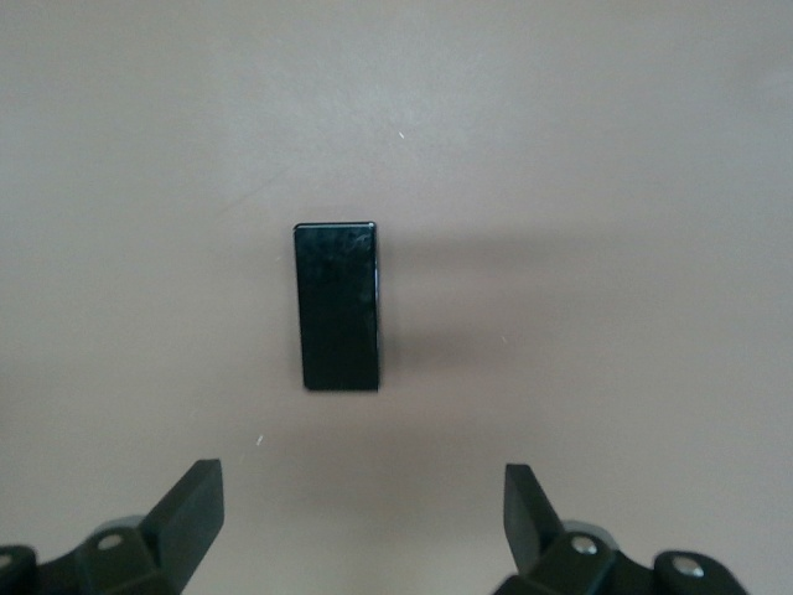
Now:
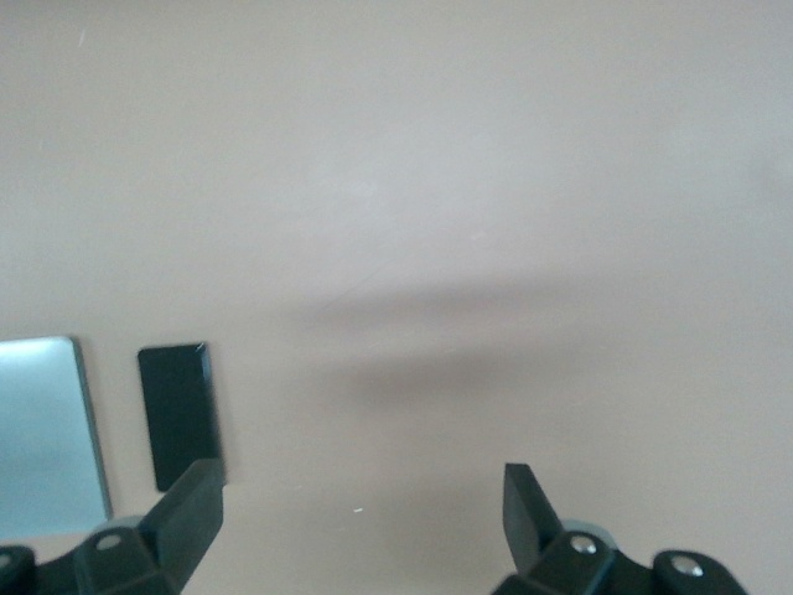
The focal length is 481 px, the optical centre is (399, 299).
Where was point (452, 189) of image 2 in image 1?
[371, 76]
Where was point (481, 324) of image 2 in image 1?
[398, 241]
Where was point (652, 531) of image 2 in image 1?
[571, 476]
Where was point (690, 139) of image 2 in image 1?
[659, 33]
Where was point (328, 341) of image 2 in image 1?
[224, 251]
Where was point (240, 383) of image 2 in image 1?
[125, 294]
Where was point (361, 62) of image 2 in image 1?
out of view
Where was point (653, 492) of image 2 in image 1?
[576, 437]
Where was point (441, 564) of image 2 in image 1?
[346, 498]
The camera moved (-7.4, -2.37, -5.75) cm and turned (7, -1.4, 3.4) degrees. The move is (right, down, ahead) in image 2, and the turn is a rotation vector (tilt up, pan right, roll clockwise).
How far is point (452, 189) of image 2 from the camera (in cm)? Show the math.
In image 1: (371, 76)
Lens distortion: small
Corrected for the turn = (371, 76) rotated by (-7, 1.4, -3.4) degrees = (373, 146)
Shift in x = 373 - 452 = -79 px
Pixels from centre = 373 - 399 = -26 px
Depth = (focal length × move right - pixels from centre × move ahead) / shift = (481 × (-7.4) - (-26) × (-5.75)) / (-79) = (-3559.4 - 149.5) / (-79) = -3708.9 / (-79) = 46.9 cm
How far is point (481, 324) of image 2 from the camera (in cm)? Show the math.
In image 1: (398, 241)
Lens distortion: small
Corrected for the turn = (398, 241) rotated by (-7, 1.4, -3.4) degrees = (408, 300)
Shift in x = 408 - 481 = -73 px
Pixels from centre = 408 - 399 = 9 px
Depth = (focal length × move right - pixels from centre × move ahead) / shift = (481 × (-7.4) - 9 × (-5.75)) / (-73) = (-3559.4 - (-51.75)) / (-73) = -3507.65 / (-73) = 48.1 cm
